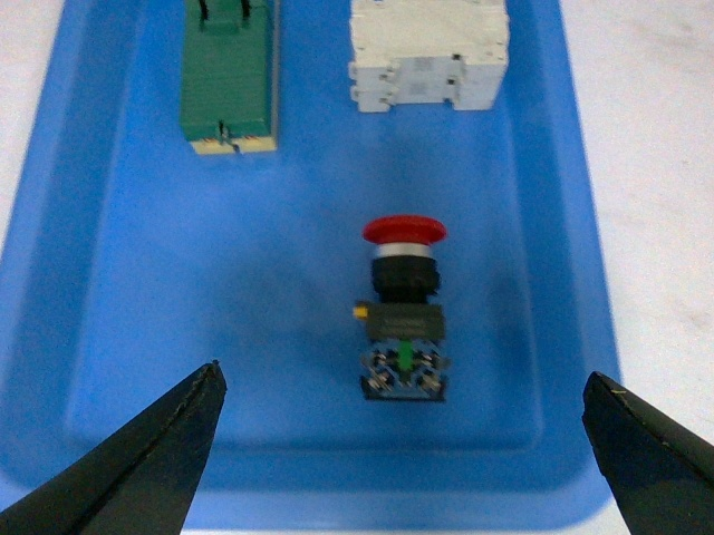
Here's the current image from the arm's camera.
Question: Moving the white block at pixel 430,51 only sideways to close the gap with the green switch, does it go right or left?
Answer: left

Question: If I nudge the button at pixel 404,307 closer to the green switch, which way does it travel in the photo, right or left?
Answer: left

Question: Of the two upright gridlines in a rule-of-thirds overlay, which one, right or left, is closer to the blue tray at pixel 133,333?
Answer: left

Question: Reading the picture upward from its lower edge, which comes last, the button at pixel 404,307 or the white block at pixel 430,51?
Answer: the white block

